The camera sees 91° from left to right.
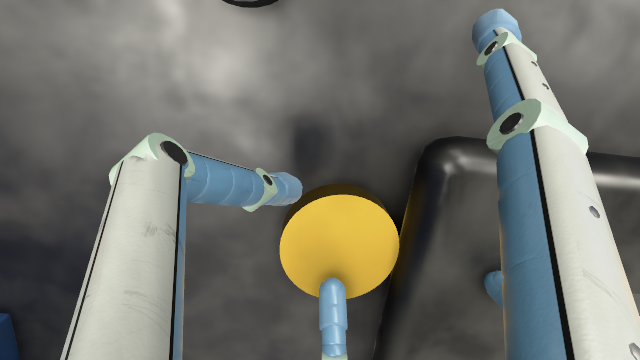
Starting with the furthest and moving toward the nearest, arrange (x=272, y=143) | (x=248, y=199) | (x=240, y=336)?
1. (x=240, y=336)
2. (x=272, y=143)
3. (x=248, y=199)

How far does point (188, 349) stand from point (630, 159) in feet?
0.978

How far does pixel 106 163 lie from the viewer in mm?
178

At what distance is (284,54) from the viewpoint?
0.541ft

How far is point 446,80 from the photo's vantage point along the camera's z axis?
0.570ft

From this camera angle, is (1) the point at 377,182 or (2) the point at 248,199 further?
(1) the point at 377,182

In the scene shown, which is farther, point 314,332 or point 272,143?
point 314,332

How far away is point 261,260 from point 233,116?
3.65 inches

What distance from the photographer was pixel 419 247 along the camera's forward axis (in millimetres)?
173

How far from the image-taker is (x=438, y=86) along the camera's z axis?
17.5 cm

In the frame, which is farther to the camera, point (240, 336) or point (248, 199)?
point (240, 336)

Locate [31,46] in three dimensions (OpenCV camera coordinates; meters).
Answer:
(-0.144, -0.067, 0.157)

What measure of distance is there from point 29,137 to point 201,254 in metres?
0.112

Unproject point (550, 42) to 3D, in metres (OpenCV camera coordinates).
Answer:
(0.124, -0.074, 0.170)

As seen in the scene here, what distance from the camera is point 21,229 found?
188 mm

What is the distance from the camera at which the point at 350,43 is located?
16.5 centimetres

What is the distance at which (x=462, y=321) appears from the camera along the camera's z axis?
185 millimetres

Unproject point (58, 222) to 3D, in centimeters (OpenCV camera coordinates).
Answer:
(-15.6, 2.5, 18.8)

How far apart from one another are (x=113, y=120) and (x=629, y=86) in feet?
0.950

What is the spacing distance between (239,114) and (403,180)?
10.3 centimetres

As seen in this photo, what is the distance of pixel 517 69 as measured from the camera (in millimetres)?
84

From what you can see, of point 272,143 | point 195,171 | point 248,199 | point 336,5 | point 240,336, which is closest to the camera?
point 195,171

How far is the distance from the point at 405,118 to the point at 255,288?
0.475ft
